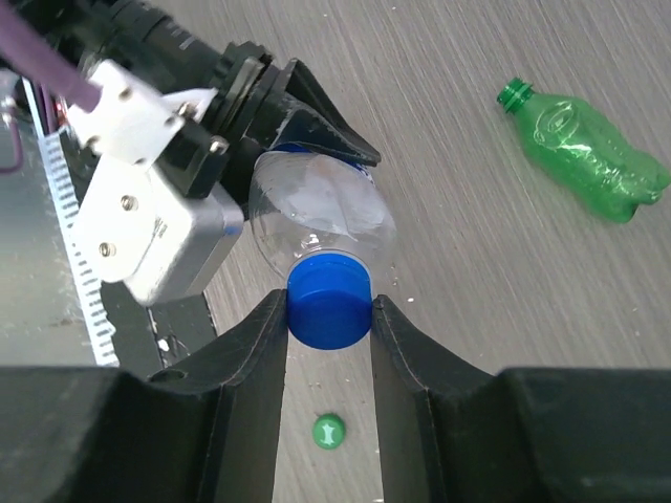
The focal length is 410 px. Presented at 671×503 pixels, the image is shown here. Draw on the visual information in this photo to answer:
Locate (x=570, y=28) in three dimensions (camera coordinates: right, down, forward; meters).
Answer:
(0.234, -0.223, 0.407)

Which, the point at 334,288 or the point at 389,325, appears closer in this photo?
the point at 389,325

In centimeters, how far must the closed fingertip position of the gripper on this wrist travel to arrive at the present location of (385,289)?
25.2

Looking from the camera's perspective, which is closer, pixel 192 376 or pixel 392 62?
pixel 192 376

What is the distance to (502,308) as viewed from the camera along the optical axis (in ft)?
1.254

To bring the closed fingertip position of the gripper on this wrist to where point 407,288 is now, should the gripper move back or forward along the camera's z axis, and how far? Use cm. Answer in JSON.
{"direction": "forward", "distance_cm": 24.4}

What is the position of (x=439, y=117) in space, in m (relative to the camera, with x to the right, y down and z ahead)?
(0.103, -0.133, 0.410)

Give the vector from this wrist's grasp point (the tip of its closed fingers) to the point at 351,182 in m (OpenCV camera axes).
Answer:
(0.010, -0.050, 0.044)

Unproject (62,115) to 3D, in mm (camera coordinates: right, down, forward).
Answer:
(-304, -150, 449)

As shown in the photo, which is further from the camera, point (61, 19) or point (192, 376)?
point (61, 19)

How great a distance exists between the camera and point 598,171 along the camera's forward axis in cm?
34.0

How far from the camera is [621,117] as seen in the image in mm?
392

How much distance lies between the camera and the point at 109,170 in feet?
0.395

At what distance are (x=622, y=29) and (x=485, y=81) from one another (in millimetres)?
141

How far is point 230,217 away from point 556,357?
35.3 centimetres

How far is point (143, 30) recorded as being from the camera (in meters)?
0.171

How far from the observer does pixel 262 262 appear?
0.411m

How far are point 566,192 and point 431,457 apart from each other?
398 millimetres

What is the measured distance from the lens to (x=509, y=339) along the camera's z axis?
379mm

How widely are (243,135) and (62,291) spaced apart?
37.0cm

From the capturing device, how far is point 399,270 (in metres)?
0.396

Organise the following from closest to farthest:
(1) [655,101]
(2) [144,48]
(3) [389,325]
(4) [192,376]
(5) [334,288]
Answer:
(4) [192,376] < (3) [389,325] < (5) [334,288] < (2) [144,48] < (1) [655,101]

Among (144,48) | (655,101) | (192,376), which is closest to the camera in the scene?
(192,376)

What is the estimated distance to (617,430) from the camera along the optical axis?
0.030 metres

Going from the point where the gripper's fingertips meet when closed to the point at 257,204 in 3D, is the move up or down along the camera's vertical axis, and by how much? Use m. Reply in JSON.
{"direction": "up", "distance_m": 0.039}

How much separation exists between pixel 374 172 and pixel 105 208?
1.016 ft

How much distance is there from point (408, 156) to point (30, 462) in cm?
40.4
